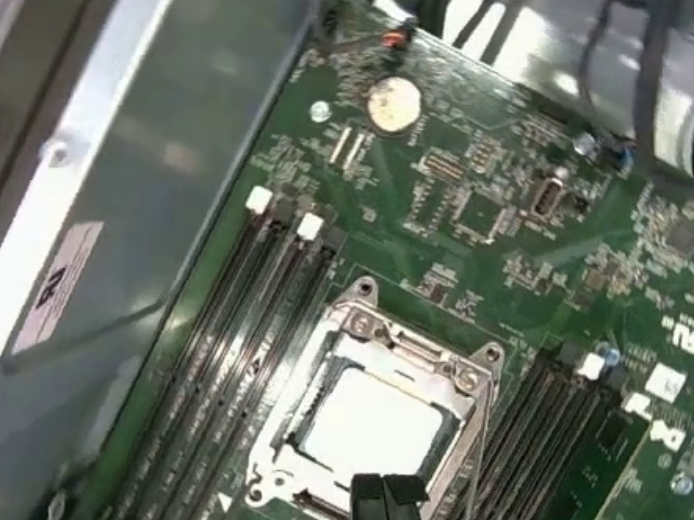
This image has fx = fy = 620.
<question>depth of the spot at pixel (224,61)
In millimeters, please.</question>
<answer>164mm.</answer>
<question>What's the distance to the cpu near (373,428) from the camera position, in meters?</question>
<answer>0.240m.</answer>
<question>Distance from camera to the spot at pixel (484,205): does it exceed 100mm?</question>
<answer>Yes.</answer>
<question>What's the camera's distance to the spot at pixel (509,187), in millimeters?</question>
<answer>241mm.</answer>
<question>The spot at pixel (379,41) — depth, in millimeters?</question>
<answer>237mm.</answer>
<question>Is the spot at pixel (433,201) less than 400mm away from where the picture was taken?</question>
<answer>Yes.</answer>
